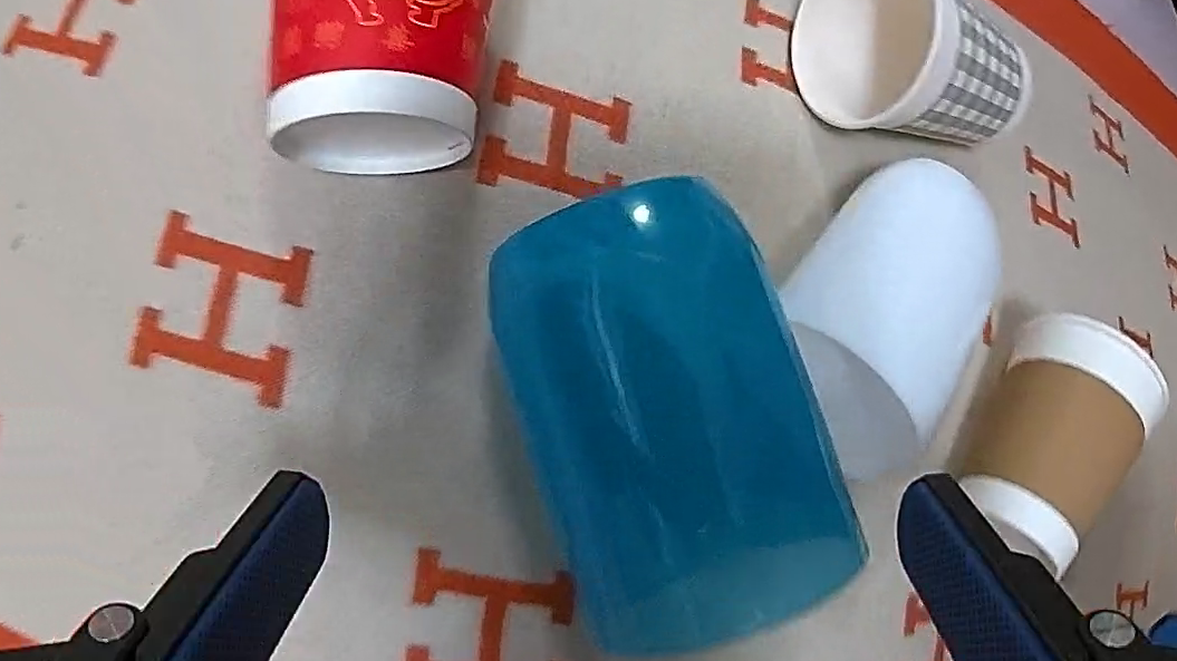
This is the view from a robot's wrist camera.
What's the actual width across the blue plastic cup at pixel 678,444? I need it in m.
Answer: 0.067 meters
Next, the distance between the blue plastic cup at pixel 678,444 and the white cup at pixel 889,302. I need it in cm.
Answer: 7.4 centimeters
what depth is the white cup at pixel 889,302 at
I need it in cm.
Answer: 17.2 centimeters
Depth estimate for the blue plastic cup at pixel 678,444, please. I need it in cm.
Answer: 14.0 centimeters
